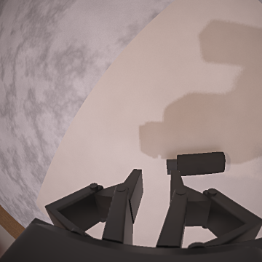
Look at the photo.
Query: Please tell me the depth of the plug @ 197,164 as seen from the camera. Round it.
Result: 0.12 m
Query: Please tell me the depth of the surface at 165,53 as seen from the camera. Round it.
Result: 0.11 m
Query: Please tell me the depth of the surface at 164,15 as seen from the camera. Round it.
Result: 0.10 m
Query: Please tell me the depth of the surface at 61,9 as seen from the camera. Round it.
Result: 0.13 m
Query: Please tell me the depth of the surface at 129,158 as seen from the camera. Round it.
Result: 0.15 m
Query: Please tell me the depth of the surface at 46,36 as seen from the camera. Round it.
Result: 0.14 m
